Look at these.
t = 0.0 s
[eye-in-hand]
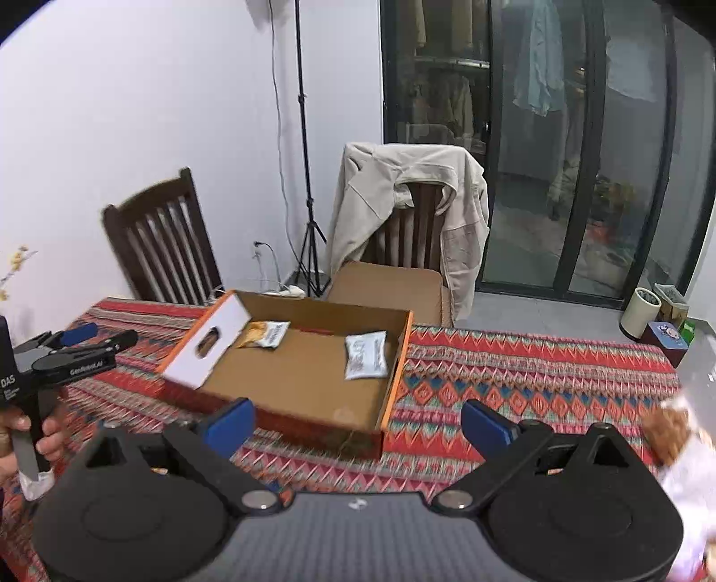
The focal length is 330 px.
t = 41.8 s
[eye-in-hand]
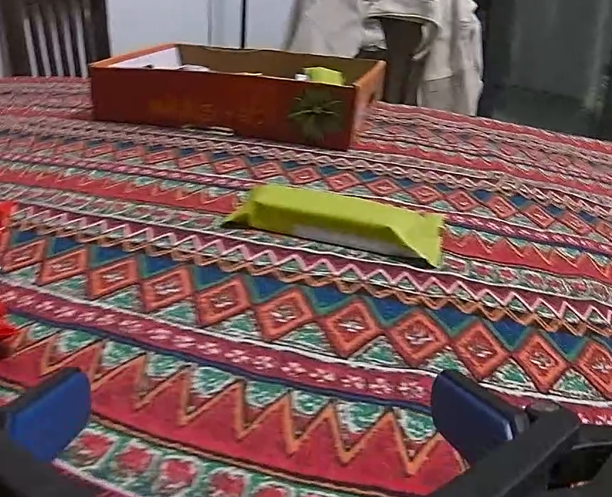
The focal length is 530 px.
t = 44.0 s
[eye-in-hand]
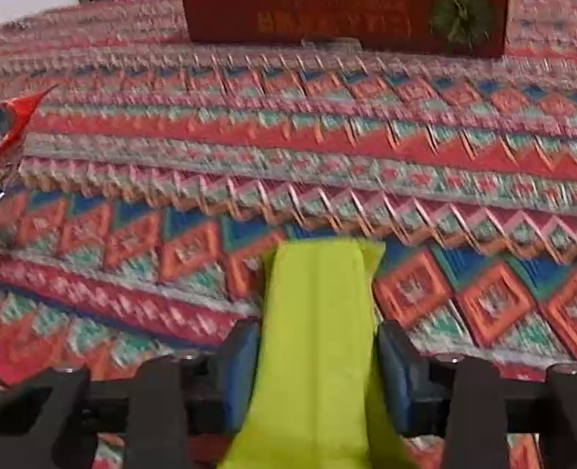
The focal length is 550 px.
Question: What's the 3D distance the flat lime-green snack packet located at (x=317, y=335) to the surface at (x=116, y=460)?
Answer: Around 90 millimetres.

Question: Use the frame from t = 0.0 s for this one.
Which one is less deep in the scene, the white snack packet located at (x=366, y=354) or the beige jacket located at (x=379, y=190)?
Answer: The white snack packet.

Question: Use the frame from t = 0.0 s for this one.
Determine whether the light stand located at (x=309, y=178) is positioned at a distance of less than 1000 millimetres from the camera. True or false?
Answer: False.

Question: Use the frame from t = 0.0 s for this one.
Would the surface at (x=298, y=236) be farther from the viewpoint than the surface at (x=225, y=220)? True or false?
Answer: True.

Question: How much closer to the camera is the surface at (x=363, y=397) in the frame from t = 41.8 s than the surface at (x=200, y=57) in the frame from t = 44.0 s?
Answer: 275 millimetres.

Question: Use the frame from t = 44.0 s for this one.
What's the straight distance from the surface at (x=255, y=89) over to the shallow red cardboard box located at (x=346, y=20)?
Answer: Around 120 millimetres.

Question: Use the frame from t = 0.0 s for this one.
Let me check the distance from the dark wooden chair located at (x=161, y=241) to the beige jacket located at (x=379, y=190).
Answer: Around 737 millimetres.

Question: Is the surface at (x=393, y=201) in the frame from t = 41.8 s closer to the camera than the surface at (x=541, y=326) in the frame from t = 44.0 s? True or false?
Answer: False.

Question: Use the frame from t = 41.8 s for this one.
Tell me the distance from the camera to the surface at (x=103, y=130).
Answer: Around 568 millimetres.

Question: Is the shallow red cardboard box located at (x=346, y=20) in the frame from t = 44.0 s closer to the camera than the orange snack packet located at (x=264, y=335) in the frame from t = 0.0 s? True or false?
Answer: True.

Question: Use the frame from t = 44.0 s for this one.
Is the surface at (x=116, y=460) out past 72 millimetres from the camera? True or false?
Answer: True.

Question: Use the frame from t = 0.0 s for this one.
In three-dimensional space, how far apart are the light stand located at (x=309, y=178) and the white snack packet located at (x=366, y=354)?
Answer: Around 1360 millimetres.

